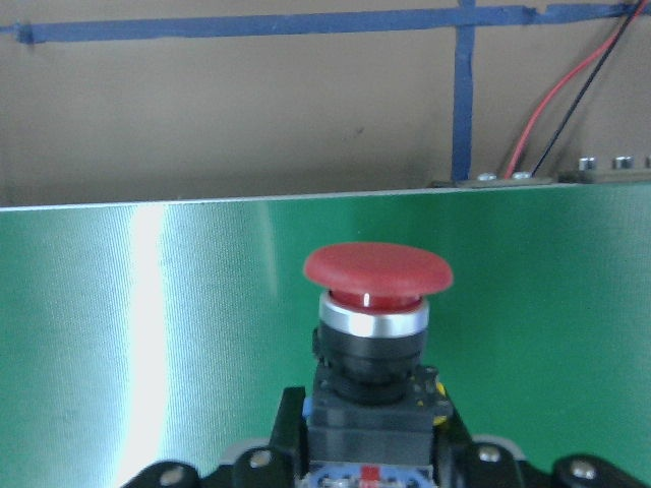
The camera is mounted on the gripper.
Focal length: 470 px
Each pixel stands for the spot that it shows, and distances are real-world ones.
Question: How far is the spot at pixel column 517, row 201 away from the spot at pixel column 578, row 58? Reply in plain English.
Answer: From the spot at pixel column 517, row 201 to the spot at pixel column 578, row 58 it is 117 mm.

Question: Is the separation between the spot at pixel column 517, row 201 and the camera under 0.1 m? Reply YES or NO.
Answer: NO

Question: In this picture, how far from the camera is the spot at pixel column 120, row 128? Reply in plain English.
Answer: The distance between the lens and the spot at pixel column 120, row 128 is 269 mm.

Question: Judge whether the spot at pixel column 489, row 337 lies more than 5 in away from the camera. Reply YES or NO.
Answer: YES

